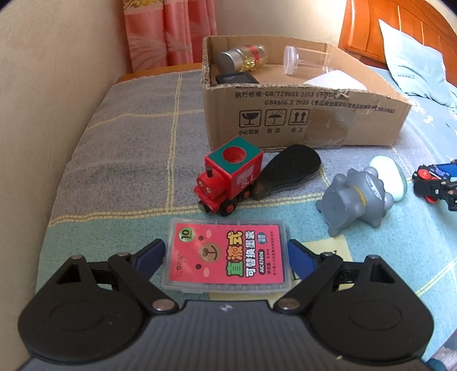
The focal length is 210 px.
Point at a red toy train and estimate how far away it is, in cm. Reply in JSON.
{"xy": [232, 168], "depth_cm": 14.6}
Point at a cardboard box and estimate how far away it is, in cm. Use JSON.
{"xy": [276, 112], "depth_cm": 18.2}
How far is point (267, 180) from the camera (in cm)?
18.3
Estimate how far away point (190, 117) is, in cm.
26.1
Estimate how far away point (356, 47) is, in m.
0.723
